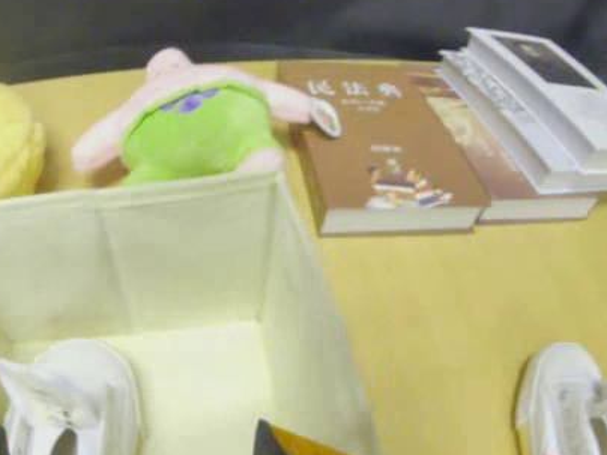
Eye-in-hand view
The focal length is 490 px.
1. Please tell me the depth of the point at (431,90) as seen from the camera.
60.6 cm
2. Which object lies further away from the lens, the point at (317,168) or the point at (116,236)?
the point at (317,168)
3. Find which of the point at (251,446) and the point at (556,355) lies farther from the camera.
the point at (556,355)
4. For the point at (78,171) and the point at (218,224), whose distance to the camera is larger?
the point at (78,171)
